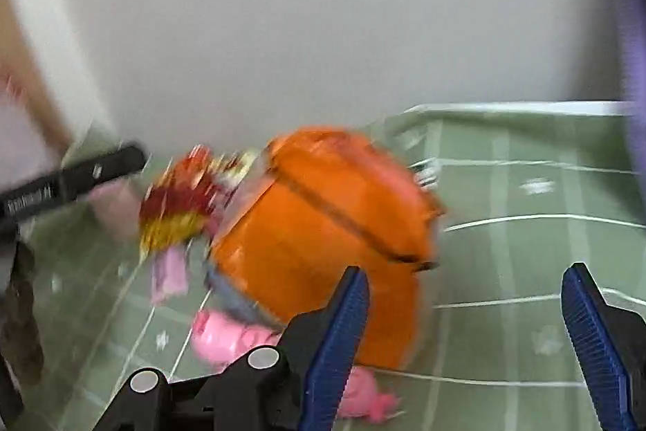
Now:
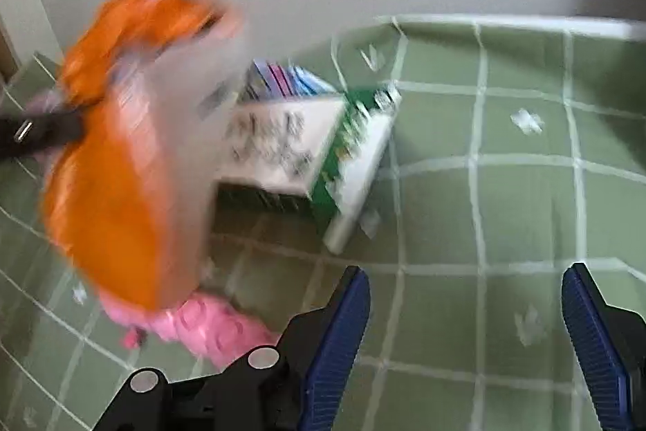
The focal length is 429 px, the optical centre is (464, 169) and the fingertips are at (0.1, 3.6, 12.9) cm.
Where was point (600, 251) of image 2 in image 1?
[599, 282]
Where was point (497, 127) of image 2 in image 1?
[513, 191]
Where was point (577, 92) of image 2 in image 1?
[579, 159]
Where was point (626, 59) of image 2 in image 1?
[617, 133]
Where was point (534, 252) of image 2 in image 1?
[546, 286]
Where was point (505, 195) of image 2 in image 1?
[520, 242]
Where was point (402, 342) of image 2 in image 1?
[447, 362]
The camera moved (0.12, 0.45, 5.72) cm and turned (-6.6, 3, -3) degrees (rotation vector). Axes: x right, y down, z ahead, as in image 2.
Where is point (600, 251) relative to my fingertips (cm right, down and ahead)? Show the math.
Match in image 1: (599, 282)
Lens distortion: too large to triangulate
Depth by eye ≈ 16.6 cm
Right of the camera ≈ 5.5 cm
Down from the camera ≈ 3.3 cm
From the fingertips = (right, down, depth) - fingertips = (5.5, 3.3, 16.6) - (0.1, 3.6, 12.9) = (5.4, -0.3, 3.7) cm
Would closing now pinch that exact spot? no
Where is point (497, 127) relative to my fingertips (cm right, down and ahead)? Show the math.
Match in image 1: (513, 191)
Lens distortion: small
Without the rotation = (513, 191) rotated by (6.6, -3, 3) degrees = (490, 143)
Parallax in y = 143 - 127 = 16 px
Pixels from centre = 143 - 169 = -26 px
Depth = (focal length × move down - pixels from centre × move ahead) / parallax = (429 × 0.45 - (-26) × 5.72) / 16 = (193.05 - (-148.72)) / 16 = 341.77 / 16 = 21.4 cm
Right of the camera = (x - centre x) × depth / focal length = (497 - 464) × 21.4 / 429 = 1.6 cm
Down from the camera = (y - centre y) × depth / focal length = (127 - 169) × 21.4 / 429 = -2.1 cm
From the fingertips = (right, down, depth) - fingertips = (1.6, -2.1, 21.4) - (0.1, 3.6, 12.9) = (1.5, -5.7, 8.5) cm
Would closing now pinch that exact spot? no
